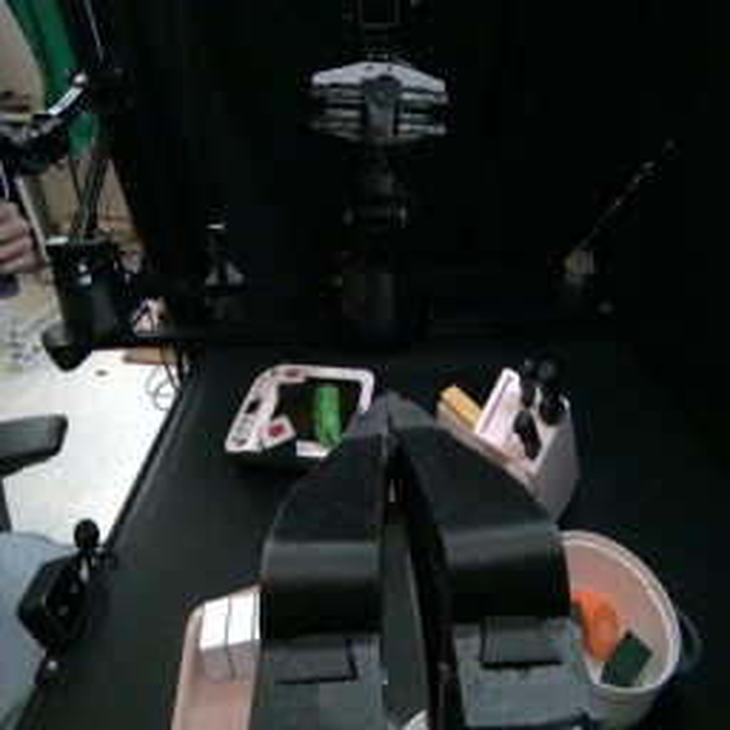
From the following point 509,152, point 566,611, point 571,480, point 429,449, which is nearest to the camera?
point 566,611

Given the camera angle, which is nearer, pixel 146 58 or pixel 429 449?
pixel 429 449

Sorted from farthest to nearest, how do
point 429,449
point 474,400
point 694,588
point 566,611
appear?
point 474,400 → point 694,588 → point 429,449 → point 566,611

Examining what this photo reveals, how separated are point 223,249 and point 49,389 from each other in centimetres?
169.2

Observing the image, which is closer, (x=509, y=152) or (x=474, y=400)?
(x=474, y=400)

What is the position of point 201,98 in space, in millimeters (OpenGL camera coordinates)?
(-289, 345, -771)

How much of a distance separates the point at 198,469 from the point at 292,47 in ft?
1.789

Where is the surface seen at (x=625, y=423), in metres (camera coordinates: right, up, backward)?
(0.361, -0.063, -0.622)

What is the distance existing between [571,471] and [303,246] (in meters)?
0.589

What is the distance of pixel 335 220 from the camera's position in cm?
87.5

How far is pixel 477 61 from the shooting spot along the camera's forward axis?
0.772 meters

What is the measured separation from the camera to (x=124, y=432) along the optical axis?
5.826 ft

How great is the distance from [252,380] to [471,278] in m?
0.460

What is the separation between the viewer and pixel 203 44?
2.467 ft

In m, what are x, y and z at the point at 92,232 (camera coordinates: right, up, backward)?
(-0.426, 0.153, -0.689)

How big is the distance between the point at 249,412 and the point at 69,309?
0.339 meters

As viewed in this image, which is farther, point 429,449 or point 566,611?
point 429,449

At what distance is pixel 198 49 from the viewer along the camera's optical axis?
750 mm

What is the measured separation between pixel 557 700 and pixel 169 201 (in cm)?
89.4

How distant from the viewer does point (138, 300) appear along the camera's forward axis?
775 mm

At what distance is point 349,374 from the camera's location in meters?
0.670

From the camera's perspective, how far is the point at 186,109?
77.9 centimetres

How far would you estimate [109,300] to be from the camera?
28.27 inches
